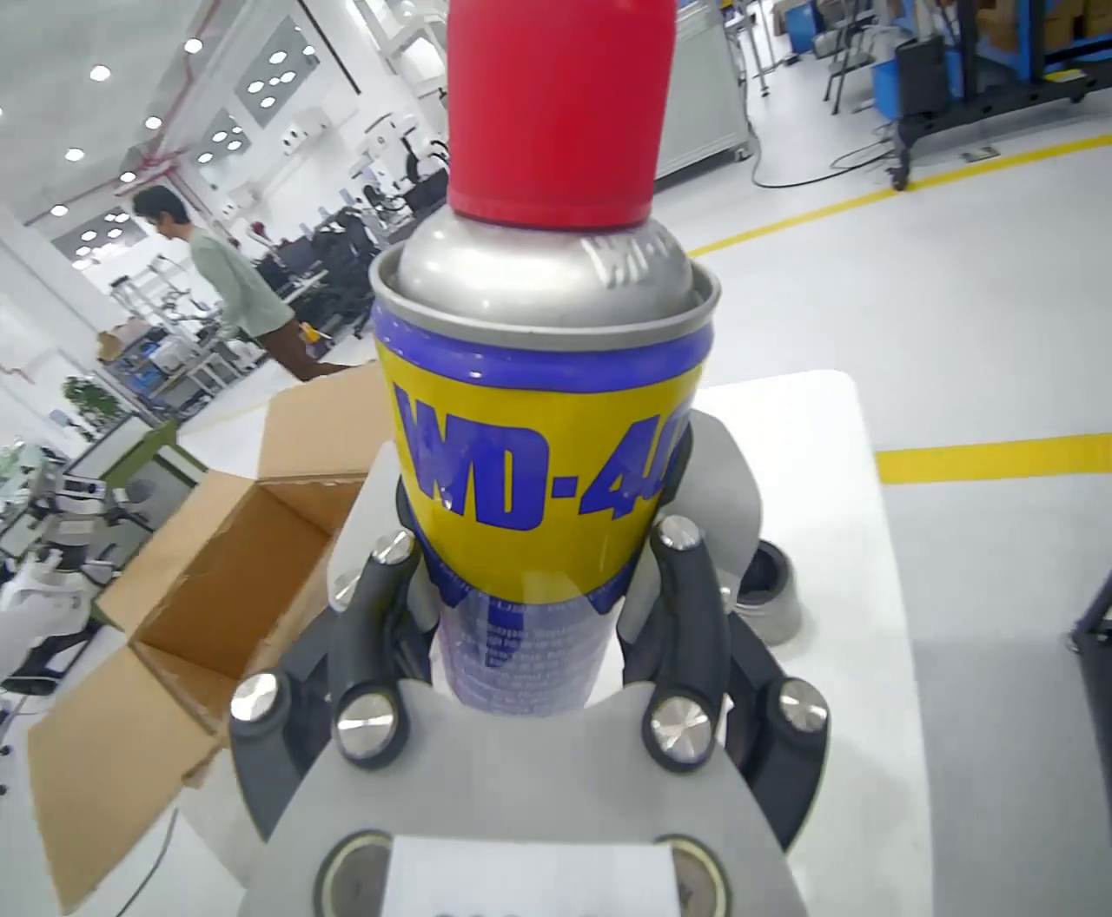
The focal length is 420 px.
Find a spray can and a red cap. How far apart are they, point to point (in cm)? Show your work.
Spray can: at (542, 323), depth ≈ 5.9 cm
Red cap: at (558, 94), depth ≈ 5.2 cm
Gap across the image ≈ 2.9 cm
Depth gap = 5.9 - 5.2 = 0.7 cm
Distance = √(gap across the image² + depth gap²) = √(2.9² + 0.7²) = 3.0 cm
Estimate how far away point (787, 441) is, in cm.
39.2
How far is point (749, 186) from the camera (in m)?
2.45
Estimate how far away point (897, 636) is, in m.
0.25
